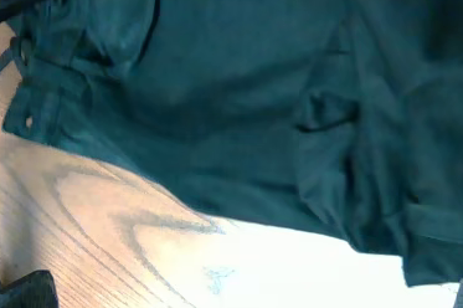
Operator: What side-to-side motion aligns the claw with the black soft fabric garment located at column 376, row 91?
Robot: right by 60 millimetres
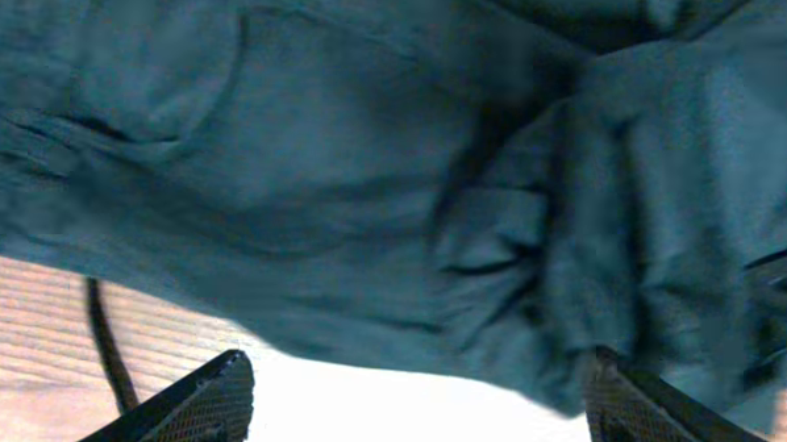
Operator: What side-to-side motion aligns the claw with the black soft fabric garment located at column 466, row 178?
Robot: right by 32 millimetres
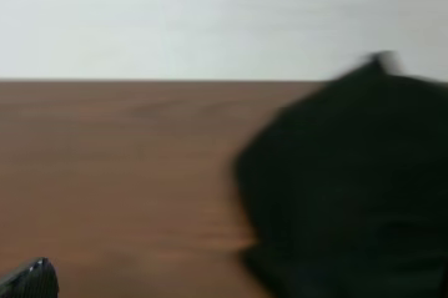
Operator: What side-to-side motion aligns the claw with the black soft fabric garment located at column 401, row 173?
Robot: right by 169 millimetres
